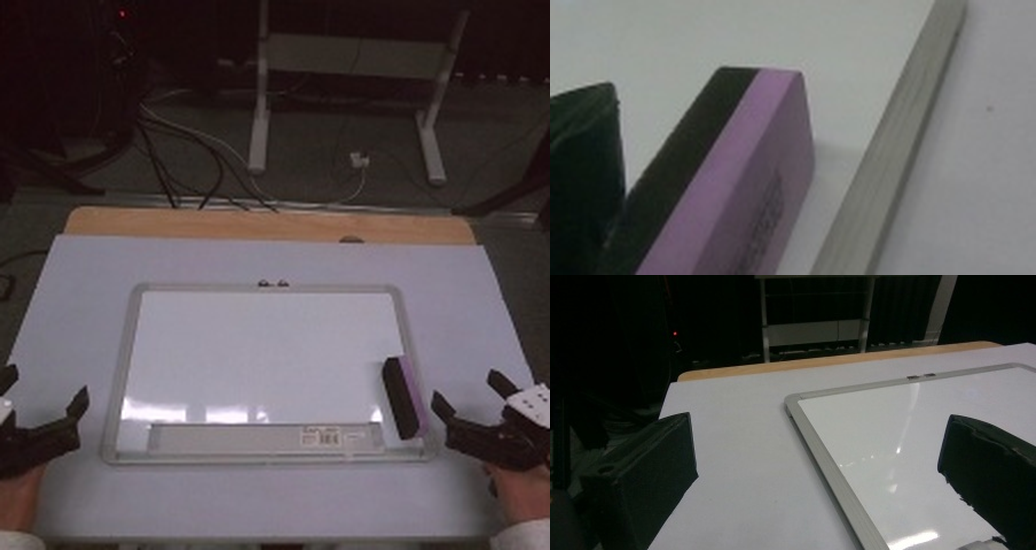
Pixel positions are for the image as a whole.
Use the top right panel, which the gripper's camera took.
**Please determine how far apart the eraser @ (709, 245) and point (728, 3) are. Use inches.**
8.4 in or so.

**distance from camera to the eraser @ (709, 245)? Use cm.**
Somewhere near 13.7 cm.

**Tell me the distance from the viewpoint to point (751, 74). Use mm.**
187 mm or so.

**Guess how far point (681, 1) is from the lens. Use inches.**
Depth: 13.0 in.

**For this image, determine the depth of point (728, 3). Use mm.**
That's 325 mm.

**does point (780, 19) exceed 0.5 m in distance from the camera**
No.

